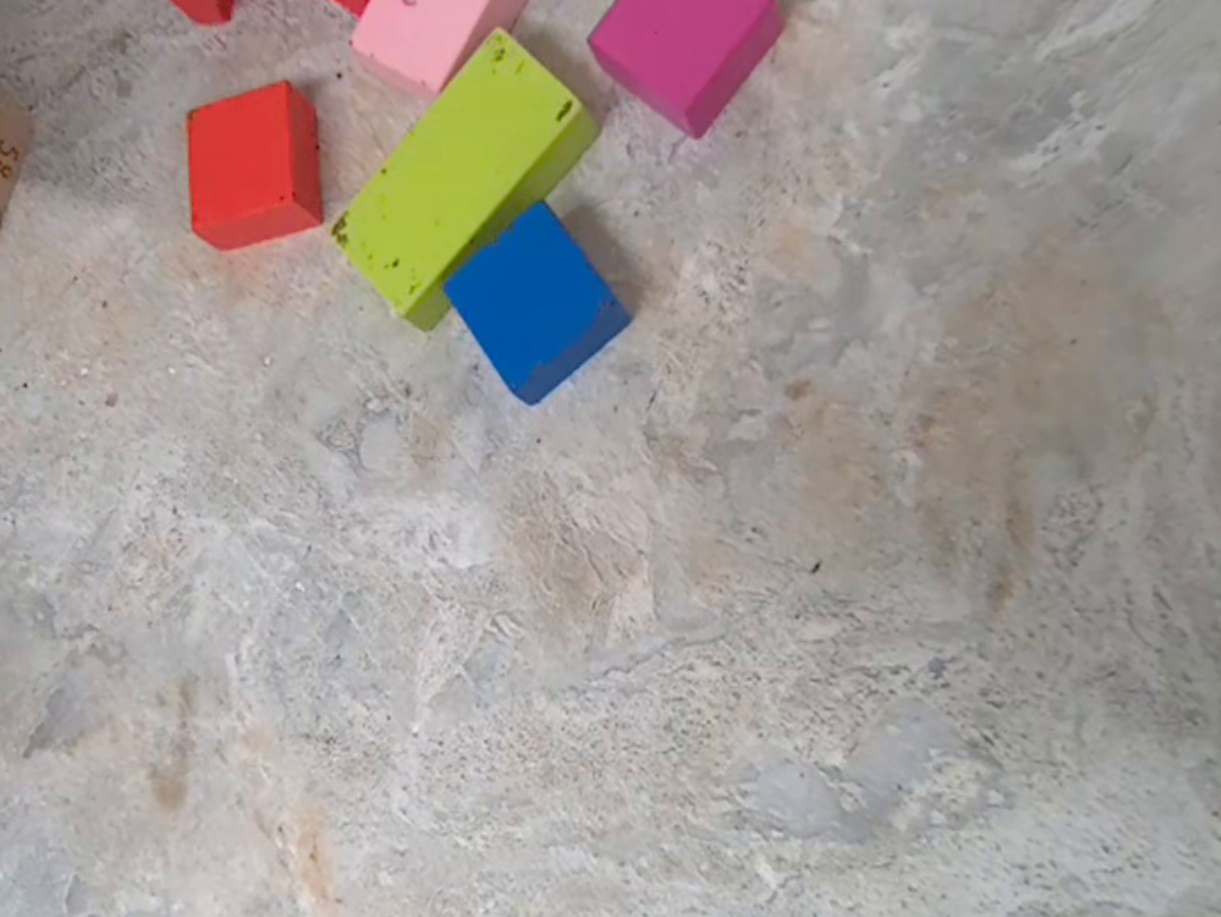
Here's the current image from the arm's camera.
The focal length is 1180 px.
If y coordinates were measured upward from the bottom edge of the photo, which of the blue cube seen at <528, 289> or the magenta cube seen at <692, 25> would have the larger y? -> The magenta cube.
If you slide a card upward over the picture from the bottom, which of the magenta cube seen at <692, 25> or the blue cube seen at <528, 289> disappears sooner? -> The blue cube.
